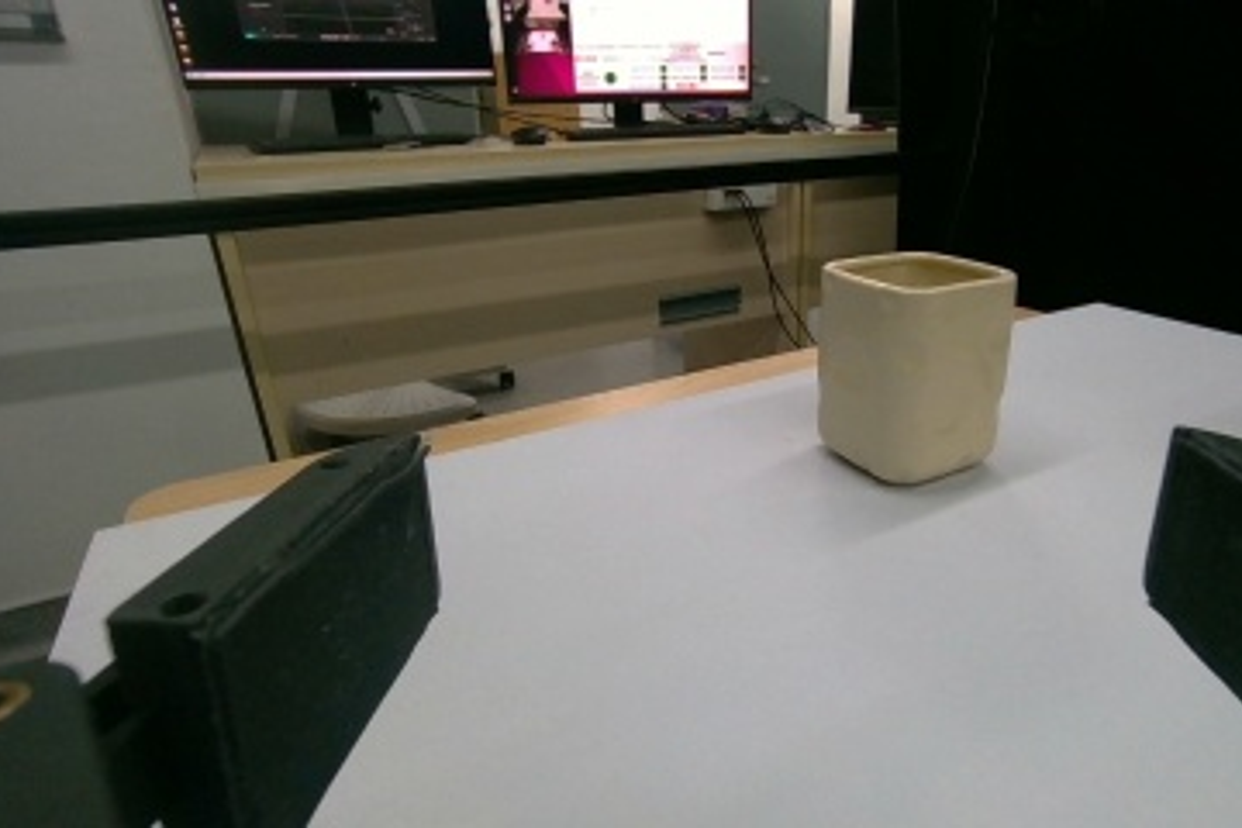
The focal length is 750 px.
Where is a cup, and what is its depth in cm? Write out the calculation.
Location: (912, 363)
Opposite edges: (819, 369), (1005, 369)
Size in pixels = 1005 - 819 = 186 px
Real size ≈ 9.6 cm
Depth = focal length · real size / size in pixels = 750 · 9.6 / 186 = 38.7 cm
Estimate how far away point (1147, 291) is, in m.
1.139
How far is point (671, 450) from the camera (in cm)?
44.8
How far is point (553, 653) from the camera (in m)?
0.282
